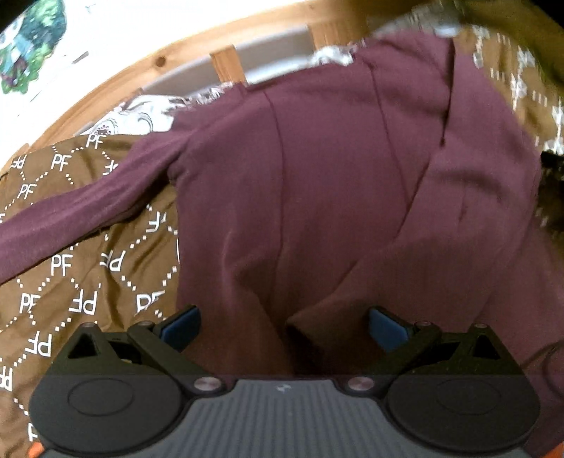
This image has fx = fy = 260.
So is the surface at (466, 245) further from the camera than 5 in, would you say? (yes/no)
Yes

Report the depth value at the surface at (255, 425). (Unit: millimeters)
~45 mm

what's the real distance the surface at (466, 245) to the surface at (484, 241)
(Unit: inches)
~0.7 in

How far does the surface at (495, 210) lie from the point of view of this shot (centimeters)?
~16.4 cm

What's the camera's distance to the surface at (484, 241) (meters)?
~0.156 m

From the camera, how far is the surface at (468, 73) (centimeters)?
~19.4 cm

